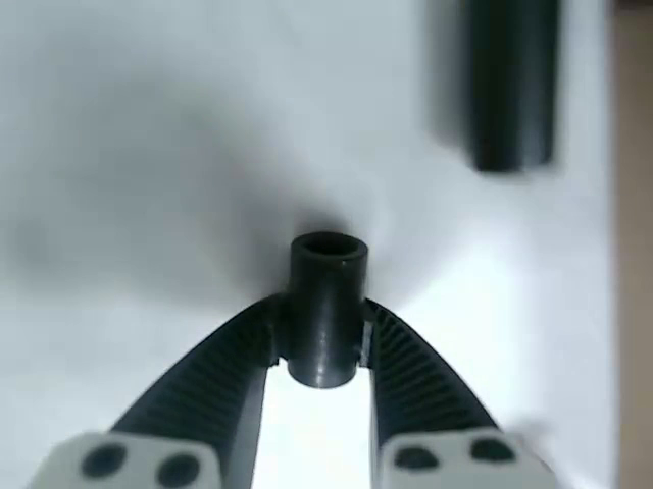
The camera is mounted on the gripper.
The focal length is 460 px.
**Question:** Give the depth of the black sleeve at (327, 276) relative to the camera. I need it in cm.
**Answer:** 12.0

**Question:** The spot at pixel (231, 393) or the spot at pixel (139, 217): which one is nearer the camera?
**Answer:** spot at pixel (231, 393)

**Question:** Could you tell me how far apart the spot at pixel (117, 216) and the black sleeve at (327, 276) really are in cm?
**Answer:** 7.1

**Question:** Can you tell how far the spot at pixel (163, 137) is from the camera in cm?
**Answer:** 13.3

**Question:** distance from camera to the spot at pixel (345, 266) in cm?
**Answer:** 12.0

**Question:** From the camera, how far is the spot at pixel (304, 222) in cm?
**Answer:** 14.7

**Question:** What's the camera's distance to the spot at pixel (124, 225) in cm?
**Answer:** 14.5

